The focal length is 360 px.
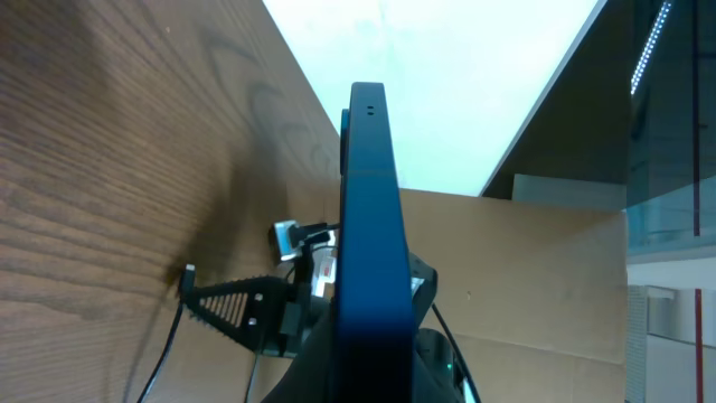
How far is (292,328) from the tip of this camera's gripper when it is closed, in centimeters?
23.1

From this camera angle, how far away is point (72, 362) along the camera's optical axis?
0.798 feet

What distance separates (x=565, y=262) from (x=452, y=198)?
356 mm

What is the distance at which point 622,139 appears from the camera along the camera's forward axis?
1421 millimetres

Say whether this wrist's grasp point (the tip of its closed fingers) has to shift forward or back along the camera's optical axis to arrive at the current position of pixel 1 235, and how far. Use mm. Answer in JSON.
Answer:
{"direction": "forward", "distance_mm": 98}

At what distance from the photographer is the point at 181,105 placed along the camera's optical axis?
0.314 m

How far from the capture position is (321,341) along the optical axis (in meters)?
0.075

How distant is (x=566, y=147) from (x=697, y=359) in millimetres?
2372

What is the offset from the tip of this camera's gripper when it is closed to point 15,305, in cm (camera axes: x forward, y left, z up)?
(10.9, 19.5, -2.5)

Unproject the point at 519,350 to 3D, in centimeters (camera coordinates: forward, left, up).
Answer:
(97.4, -42.8, -40.1)

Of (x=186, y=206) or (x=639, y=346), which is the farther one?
(x=639, y=346)

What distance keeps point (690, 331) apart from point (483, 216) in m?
2.627

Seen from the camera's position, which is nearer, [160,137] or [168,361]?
[160,137]

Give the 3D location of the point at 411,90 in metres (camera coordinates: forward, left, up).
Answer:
(0.569, -0.078, 0.175)

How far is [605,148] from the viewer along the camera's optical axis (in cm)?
142.0

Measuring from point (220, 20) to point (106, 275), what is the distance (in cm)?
25.0

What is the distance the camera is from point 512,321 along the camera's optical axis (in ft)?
3.259

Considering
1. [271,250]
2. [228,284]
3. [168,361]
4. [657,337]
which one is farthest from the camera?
[657,337]

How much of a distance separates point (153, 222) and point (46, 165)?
0.323ft

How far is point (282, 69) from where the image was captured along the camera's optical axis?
49.4 centimetres

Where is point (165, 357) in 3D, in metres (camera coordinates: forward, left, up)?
(0.330, 0.180, -0.142)

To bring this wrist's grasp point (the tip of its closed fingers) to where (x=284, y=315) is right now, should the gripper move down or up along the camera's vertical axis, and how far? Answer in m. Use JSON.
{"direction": "down", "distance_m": 0.064}

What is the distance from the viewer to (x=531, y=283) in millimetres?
1005

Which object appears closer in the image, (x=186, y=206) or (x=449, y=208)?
(x=186, y=206)

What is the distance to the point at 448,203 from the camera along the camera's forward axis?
3.651 feet

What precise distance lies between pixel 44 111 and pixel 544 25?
0.445 metres

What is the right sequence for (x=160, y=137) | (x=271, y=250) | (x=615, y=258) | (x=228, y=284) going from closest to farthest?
(x=160, y=137), (x=228, y=284), (x=271, y=250), (x=615, y=258)
